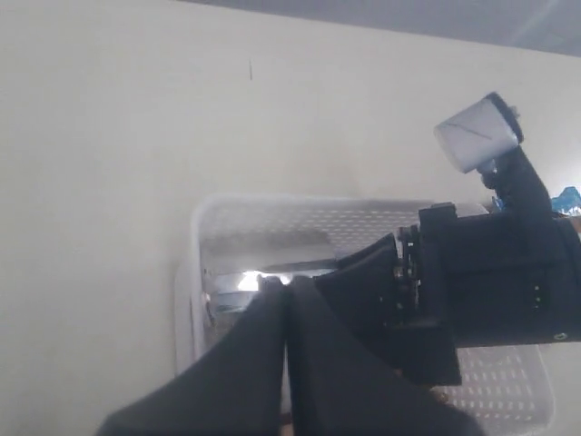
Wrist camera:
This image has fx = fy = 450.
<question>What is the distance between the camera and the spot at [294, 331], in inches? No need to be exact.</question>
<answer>4 in</answer>
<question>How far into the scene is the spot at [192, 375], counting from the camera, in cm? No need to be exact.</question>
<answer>7 cm</answer>
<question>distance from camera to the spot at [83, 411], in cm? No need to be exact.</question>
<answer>26 cm</answer>
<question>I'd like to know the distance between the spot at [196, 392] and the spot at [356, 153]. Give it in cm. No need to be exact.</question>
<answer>39 cm</answer>
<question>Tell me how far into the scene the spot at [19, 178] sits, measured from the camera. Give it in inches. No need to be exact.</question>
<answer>12 in</answer>
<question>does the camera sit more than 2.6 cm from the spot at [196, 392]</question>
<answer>yes</answer>
